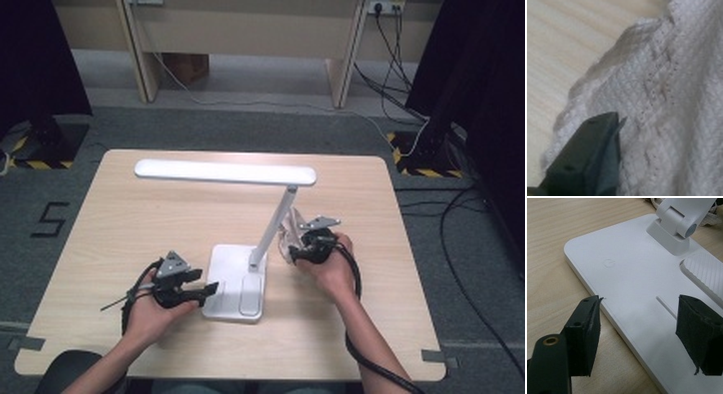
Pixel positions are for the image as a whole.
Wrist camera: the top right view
- What distance is point (556, 127) from the camera at in m? Leave out the unit.
= 0.12
- What distance is point (679, 187) from the camera at in m? Leave out the unit.
= 0.08
- What distance is point (573, 38) from the camera at in m? Leave out the unit.
= 0.14
- What distance is point (579, 64) from the camera at in m? Leave out the unit.
= 0.14
- What distance is point (713, 186) from the camera at in m? Leave out the unit.
= 0.08
